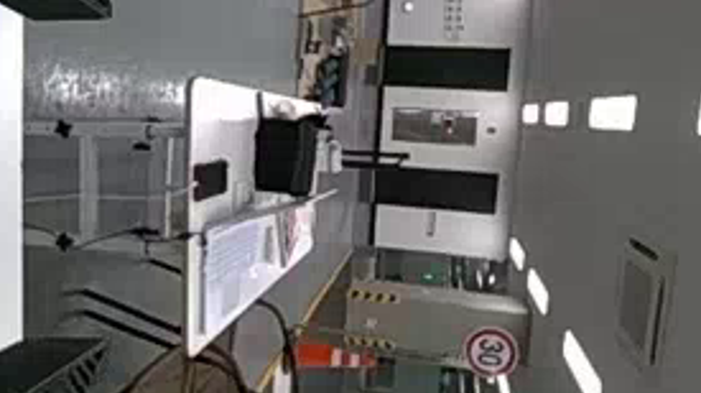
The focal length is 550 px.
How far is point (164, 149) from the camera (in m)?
2.430
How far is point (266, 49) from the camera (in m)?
3.873
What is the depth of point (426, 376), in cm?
1034.4
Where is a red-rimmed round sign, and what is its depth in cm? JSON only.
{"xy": [490, 350], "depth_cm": 477.5}
